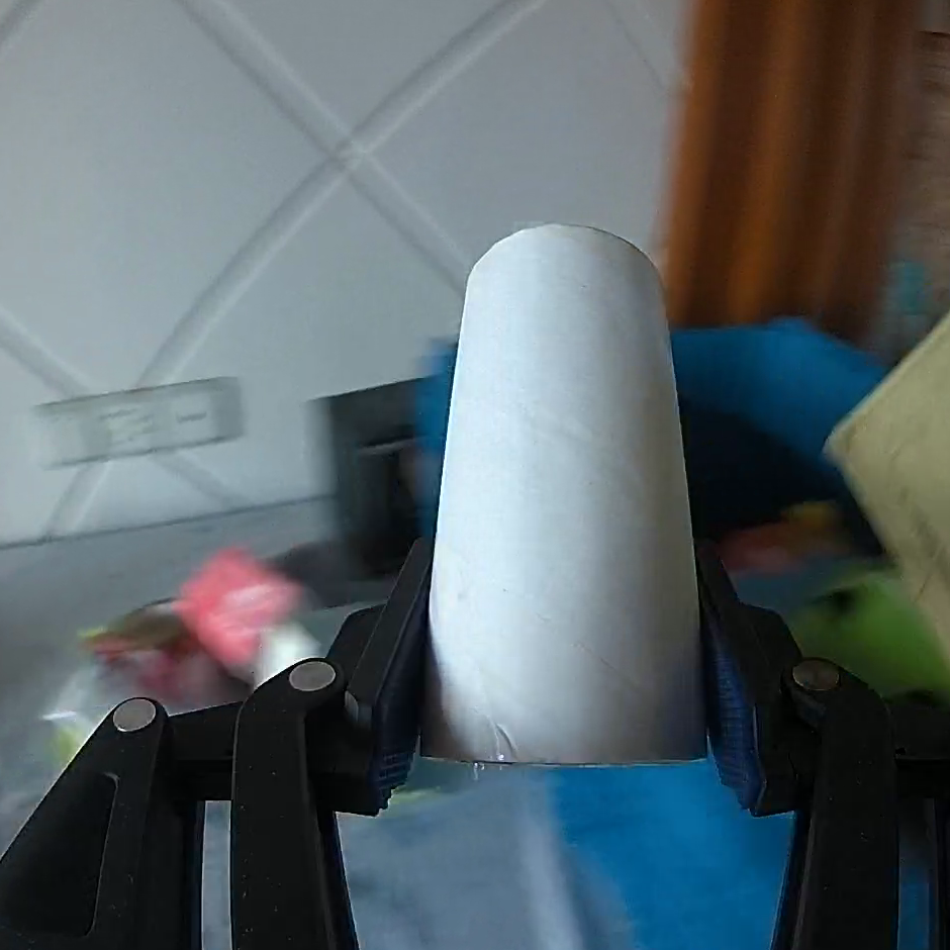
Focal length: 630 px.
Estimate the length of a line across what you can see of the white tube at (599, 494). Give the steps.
Real size ~ 3.9 cm
Edge pixels: (441, 494), (686, 494)
Size in pixels = 686 - 441 = 245 px
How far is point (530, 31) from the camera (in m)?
0.685
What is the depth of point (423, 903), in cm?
32.4
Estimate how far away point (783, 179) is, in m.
0.804
